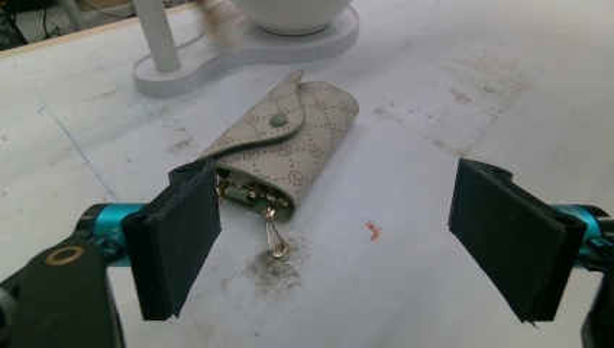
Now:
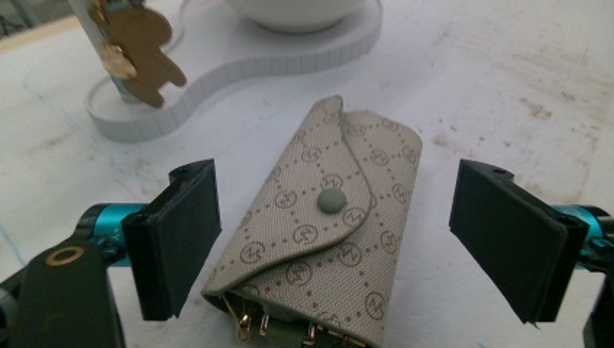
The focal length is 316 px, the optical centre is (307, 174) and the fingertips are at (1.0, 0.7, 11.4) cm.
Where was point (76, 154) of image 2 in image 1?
[121, 102]
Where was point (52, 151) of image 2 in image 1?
[106, 99]
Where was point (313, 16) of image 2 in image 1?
[301, 22]
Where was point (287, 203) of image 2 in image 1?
[252, 122]
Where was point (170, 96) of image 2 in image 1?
[190, 68]
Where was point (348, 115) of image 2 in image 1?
[307, 82]
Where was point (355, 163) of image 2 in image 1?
[300, 104]
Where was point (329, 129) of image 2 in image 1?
[289, 86]
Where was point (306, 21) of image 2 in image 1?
[296, 25]
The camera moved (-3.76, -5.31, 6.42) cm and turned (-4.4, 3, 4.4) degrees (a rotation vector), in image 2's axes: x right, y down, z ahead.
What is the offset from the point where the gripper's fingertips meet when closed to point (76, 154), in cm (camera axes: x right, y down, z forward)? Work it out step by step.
Match in image 1: (121, 102)
Lens distortion: small
With the camera's turn undone = (121, 102) rotated by (4.4, -3, -4.4) degrees = (88, 89)
Disparity in y = 89 - 154 = -65 px
Pixels from centre = 89 - 174 = -85 px
Depth = (focal length * move down - pixels from centre * move ahead) / disparity = (316 * (-5.31) - (-85) * 6.42) / (-65) = (-1677.96 - (-545.7)) / (-65) = -1132.26 / (-65) = 17.4 cm
Right of the camera ~ -12.9 cm
Down from the camera ~ -1.1 cm
Offset = (right, down, depth) - fingertips = (-12.9, -1.1, 17.4) - (1.0, 0.7, 11.4) = (-13.9, -1.8, 6.0) cm
Between the fingers? no
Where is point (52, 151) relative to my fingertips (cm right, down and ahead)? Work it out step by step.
Match in image 1: (106, 99)
Lens distortion: small
With the camera's turn undone = (106, 99) rotated by (4.4, -3, -4.4) degrees = (71, 87)
Disparity in y = 87 - 151 = -64 px
Pixels from centre = 87 - 174 = -87 px
Depth = (focal length * move down - pixels from centre * move ahead) / disparity = (316 * (-5.31) - (-87) * 6.42) / (-64) = (-1677.96 - (-558.54)) / (-64) = -1119.42 / (-64) = 17.5 cm
Right of the camera ~ -14.3 cm
Down from the camera ~ -1.3 cm
Offset = (right, down, depth) - fingertips = (-14.3, -1.3, 17.5) - (1.0, 0.7, 11.4) = (-15.3, -2.0, 6.1) cm
Between the fingers? no
